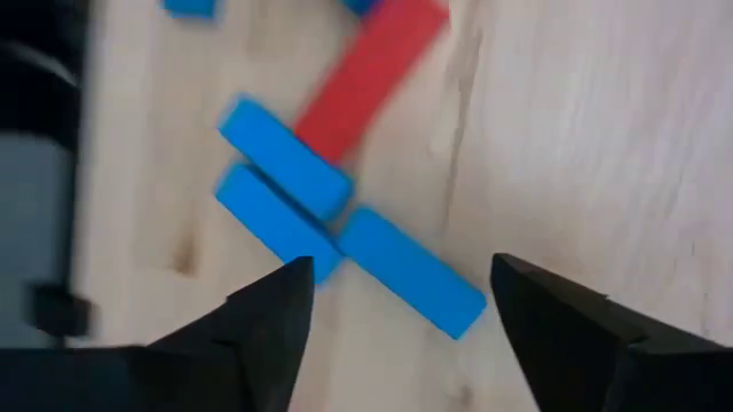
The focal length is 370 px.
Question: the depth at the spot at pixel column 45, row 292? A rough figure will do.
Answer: 10 inches.

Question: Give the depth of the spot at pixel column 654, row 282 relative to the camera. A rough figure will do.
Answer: 6 inches.

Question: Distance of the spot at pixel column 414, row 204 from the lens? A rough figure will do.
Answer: 7 inches.

